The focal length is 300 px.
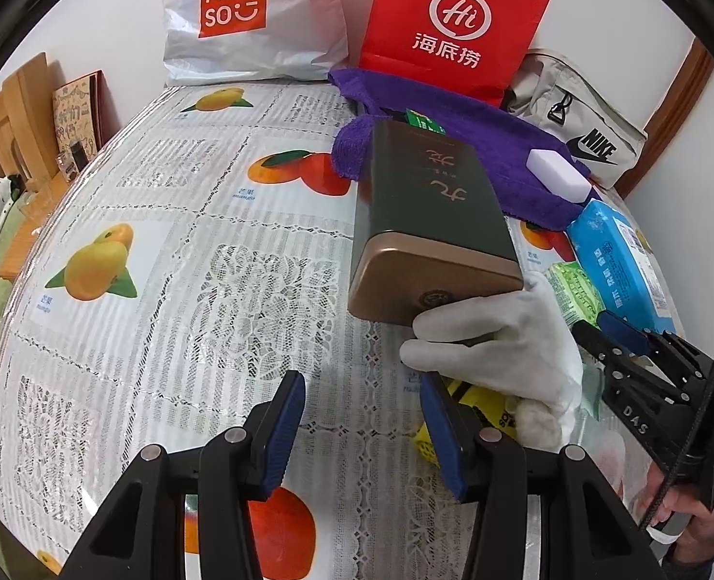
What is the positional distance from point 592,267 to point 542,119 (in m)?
0.293

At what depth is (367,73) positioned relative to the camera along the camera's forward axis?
29.9 cm

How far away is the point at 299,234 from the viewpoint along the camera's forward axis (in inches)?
7.39

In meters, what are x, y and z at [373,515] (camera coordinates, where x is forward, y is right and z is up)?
(0.112, 0.007, -0.108)

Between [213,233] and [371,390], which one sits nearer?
[371,390]

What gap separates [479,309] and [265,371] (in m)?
0.108

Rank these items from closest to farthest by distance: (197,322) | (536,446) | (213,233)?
(536,446) → (197,322) → (213,233)

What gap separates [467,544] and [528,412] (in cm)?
8.2

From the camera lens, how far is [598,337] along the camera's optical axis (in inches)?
6.05

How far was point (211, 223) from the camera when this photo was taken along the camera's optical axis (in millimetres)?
178

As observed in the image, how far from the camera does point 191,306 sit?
0.481 feet

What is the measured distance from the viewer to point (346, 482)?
4.68 inches

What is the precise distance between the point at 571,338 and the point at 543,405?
4.1 centimetres

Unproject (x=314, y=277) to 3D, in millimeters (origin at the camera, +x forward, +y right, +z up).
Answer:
(173, -25, 8)

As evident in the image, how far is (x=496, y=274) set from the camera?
12.5 cm

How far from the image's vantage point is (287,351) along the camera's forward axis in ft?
0.482

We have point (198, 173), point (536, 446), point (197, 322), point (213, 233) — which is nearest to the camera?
point (536, 446)

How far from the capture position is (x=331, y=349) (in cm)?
15.2

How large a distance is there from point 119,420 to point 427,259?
0.172 meters

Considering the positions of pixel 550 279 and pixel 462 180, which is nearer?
pixel 462 180

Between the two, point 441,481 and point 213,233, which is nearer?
point 441,481

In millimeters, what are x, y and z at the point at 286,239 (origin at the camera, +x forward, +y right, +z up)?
(184, -45, 32)

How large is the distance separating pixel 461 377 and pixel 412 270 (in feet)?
0.185
